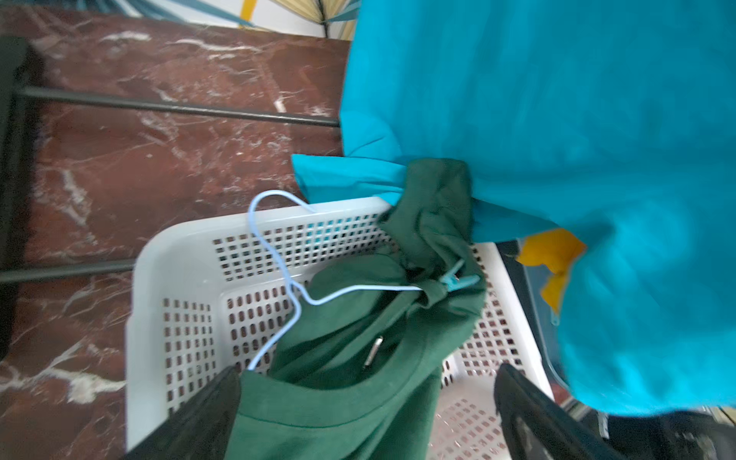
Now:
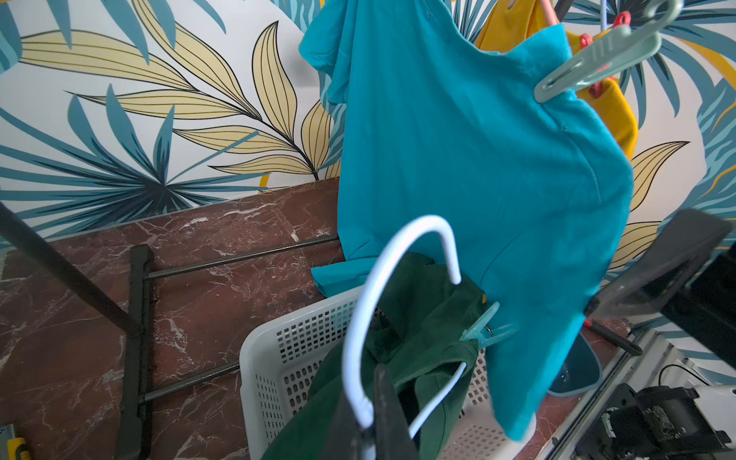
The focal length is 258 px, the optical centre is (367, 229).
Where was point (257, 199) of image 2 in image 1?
[233, 34]
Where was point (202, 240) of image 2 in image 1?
[135, 69]
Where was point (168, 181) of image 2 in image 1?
out of view
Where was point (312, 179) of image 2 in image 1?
[319, 33]
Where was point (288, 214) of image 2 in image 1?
[276, 72]
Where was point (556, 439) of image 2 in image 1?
hidden
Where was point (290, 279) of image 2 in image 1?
[264, 163]
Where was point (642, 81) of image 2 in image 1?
out of view
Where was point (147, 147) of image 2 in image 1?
out of view
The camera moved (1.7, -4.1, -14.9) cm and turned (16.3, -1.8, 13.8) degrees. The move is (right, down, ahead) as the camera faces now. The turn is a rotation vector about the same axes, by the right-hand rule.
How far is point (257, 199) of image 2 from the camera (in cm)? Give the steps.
In image 1: (233, 34)
Lens distortion: small, but non-square pixels can throw off triangulation
Estimated depth ≈ 64.4 cm
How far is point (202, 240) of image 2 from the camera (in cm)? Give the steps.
In image 1: (135, 69)
Lens distortion: small, but non-square pixels can throw off triangulation
Estimated depth ≈ 54.0 cm
